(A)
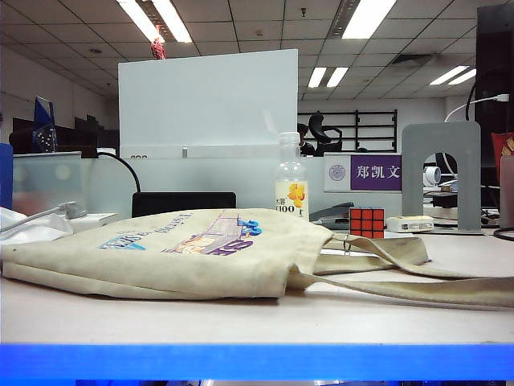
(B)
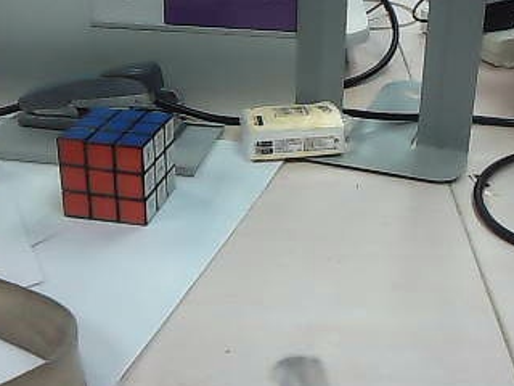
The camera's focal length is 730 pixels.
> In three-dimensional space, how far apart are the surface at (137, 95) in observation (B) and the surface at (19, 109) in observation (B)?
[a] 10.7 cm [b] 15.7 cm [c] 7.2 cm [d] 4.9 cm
a
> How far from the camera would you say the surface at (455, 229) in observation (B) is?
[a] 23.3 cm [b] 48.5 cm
b
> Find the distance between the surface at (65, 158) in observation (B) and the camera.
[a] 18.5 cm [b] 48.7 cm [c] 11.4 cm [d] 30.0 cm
b
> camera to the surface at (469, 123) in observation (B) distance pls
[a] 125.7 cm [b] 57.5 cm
b
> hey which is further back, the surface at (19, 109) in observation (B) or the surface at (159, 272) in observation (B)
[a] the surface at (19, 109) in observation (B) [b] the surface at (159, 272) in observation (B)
a
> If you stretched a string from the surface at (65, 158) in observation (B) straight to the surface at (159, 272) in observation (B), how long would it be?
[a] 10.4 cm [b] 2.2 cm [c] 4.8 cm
a
